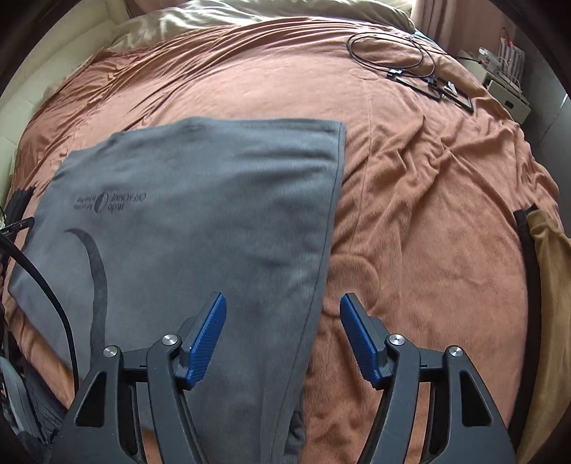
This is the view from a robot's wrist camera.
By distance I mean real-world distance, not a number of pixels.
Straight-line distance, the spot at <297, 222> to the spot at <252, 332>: 88 millimetres.
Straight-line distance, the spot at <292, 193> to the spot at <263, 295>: 85 millimetres.
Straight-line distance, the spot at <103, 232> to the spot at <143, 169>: 89 millimetres.
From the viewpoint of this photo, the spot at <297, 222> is 169 millimetres away.
